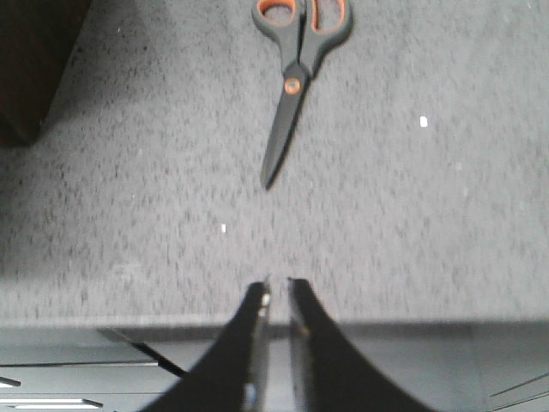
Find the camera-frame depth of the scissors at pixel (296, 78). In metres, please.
0.295m

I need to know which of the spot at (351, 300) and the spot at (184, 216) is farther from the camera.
The spot at (184, 216)

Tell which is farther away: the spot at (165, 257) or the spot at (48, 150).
The spot at (48, 150)

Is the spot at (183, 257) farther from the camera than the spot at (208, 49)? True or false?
False

